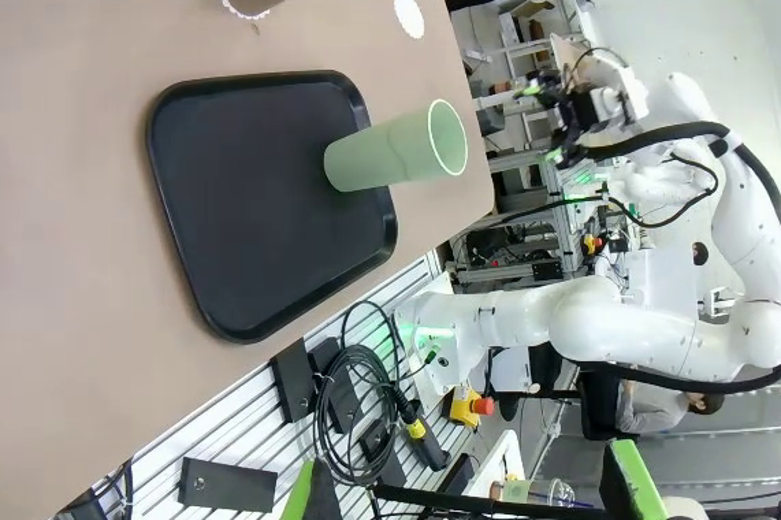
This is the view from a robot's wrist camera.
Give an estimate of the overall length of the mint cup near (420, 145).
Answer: 175 mm
